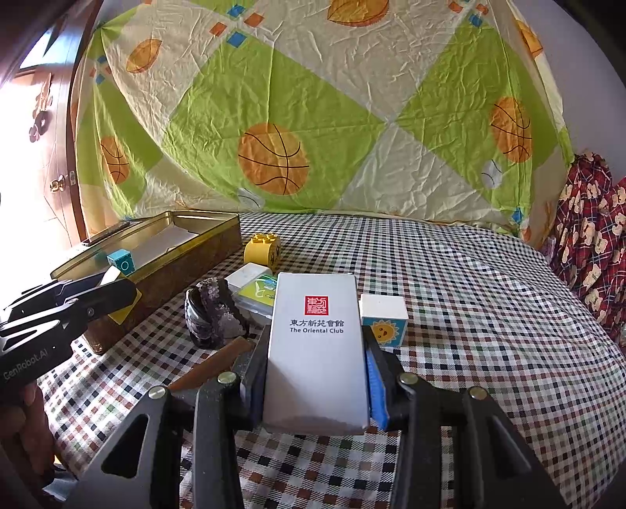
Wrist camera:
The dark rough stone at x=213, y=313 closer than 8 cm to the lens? Nope.
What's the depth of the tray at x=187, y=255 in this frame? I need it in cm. Around 26.2 cm.
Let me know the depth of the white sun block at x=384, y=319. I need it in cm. Around 17.6 cm.
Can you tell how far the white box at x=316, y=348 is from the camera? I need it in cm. Around 9.6 cm.
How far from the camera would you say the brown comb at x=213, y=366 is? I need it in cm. Around 13.8 cm.
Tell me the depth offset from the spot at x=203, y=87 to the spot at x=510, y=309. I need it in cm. Around -16.2 cm.
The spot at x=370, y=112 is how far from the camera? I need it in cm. Around 39.0 cm.
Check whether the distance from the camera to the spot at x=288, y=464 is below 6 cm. Nope.
